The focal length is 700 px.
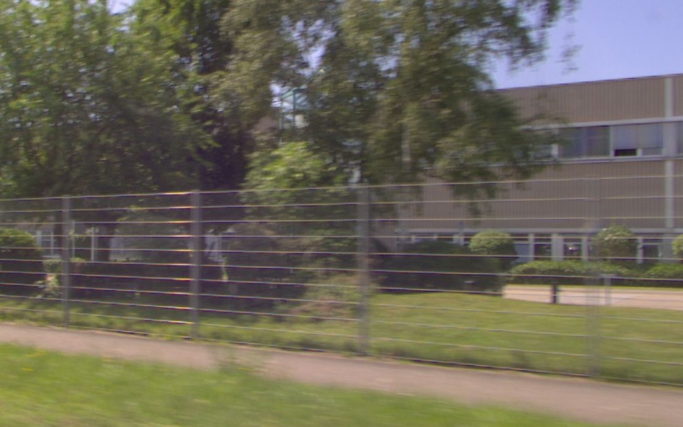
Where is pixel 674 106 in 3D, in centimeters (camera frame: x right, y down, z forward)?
(1616, -511, 3851)

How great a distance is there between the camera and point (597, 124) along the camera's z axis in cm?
3927

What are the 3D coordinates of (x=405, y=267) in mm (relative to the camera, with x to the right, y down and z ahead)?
(1162, 1004, 13792)

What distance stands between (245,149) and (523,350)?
12306mm

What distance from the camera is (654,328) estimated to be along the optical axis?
9452 mm

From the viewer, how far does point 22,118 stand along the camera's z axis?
43.4 feet

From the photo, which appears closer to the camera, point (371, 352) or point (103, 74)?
point (371, 352)

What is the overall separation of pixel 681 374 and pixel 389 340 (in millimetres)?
3180

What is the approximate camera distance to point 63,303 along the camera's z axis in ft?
39.8

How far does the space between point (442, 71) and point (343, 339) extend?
592cm

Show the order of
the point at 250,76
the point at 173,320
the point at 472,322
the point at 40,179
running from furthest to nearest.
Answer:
1. the point at 250,76
2. the point at 40,179
3. the point at 173,320
4. the point at 472,322

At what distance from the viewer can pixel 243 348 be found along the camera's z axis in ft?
30.0

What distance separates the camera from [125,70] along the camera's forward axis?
1257cm

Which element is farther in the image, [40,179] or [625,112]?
[625,112]

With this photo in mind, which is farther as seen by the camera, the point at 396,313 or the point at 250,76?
the point at 250,76

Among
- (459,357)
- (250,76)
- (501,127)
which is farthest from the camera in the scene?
(250,76)

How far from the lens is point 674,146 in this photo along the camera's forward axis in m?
38.4

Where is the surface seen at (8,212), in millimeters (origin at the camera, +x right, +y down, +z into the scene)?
(-6686, -33, 13111)

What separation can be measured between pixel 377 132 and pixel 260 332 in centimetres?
460

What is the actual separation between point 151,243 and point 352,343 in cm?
523

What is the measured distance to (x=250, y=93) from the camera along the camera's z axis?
14538mm

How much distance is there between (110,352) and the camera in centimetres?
854

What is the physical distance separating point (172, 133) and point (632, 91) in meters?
31.1
